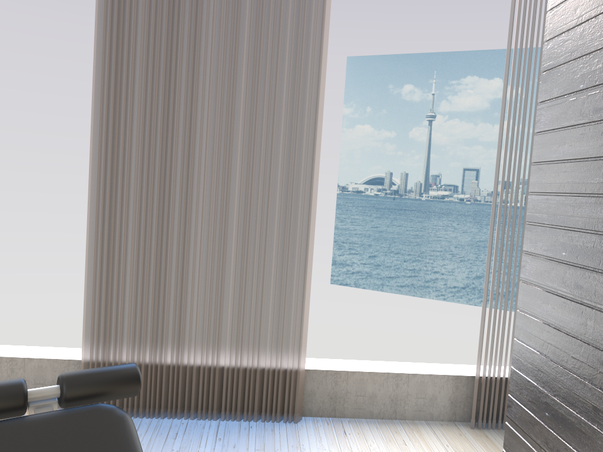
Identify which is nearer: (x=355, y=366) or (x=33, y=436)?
(x=33, y=436)

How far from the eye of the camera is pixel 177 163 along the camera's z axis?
257 cm

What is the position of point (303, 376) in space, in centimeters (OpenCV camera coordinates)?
(1, 79, 273)

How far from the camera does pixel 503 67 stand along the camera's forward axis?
29337 millimetres

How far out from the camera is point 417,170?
31.6m

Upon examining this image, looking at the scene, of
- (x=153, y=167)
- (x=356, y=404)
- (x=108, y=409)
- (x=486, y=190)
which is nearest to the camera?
(x=108, y=409)

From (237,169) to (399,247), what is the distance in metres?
30.4

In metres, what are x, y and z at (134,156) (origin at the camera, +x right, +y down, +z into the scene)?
(-0.82, -0.34, 2.57)

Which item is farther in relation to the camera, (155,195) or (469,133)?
(469,133)

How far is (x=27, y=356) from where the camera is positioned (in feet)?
8.79

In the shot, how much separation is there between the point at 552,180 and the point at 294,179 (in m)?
1.17

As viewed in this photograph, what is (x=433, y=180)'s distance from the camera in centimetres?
3122

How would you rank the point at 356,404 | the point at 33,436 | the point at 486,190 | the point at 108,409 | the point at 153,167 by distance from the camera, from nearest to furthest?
the point at 33,436, the point at 108,409, the point at 153,167, the point at 356,404, the point at 486,190

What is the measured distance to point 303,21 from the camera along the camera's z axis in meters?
2.56

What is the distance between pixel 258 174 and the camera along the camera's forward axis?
2628 millimetres

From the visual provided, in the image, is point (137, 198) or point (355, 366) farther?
point (355, 366)

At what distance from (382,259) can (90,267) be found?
1214 inches

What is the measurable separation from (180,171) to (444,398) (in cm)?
185

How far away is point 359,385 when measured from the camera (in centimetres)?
280

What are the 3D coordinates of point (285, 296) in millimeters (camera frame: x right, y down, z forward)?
(-79, 358, 2657)

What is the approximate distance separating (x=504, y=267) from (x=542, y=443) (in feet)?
3.15

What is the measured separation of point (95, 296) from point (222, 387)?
792mm

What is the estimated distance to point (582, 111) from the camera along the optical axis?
1.89 m
